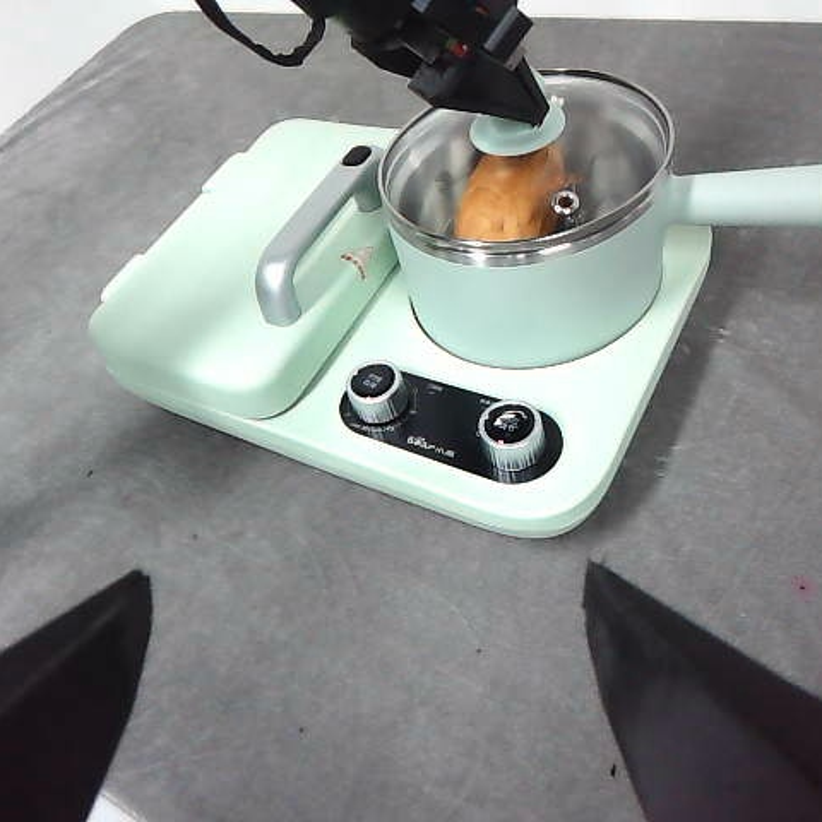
Lining my fingers up with the lid at (613, 144) takes a sideways move of 14 centimeters to the right.
Along the tool axis, the orange-brown potato at (507, 197) sits beyond the tool tip by 32 centimeters.
The sideways correction needed to align the end effector with the orange-brown potato at (507, 197) is 8 centimeters to the right.
Aiming the end effector at the orange-brown potato at (507, 197) requires, in the camera image, a move up.
